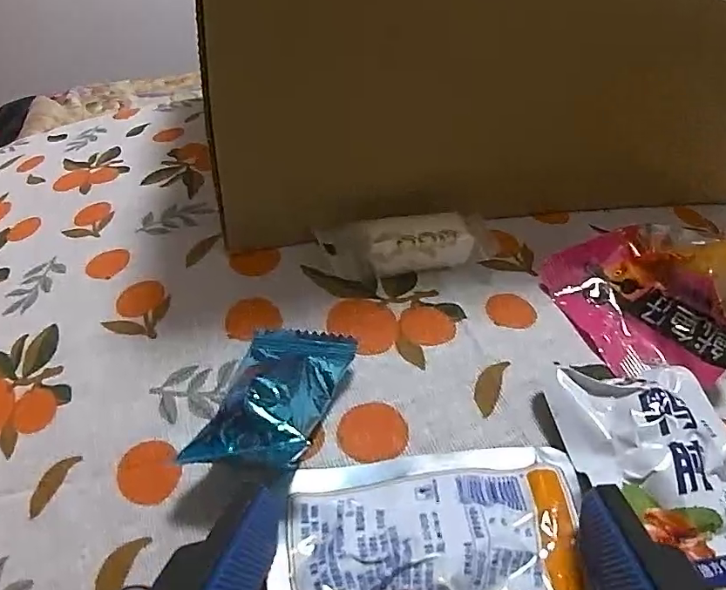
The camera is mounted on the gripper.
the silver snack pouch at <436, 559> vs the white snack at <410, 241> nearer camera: silver snack pouch
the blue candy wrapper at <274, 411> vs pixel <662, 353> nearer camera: blue candy wrapper at <274, 411>
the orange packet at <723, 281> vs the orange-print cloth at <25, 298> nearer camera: orange packet
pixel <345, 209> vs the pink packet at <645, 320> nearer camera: pink packet at <645, 320>
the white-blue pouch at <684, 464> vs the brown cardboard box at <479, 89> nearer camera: white-blue pouch
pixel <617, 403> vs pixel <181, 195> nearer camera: pixel <617, 403>
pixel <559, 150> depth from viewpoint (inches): 8.5
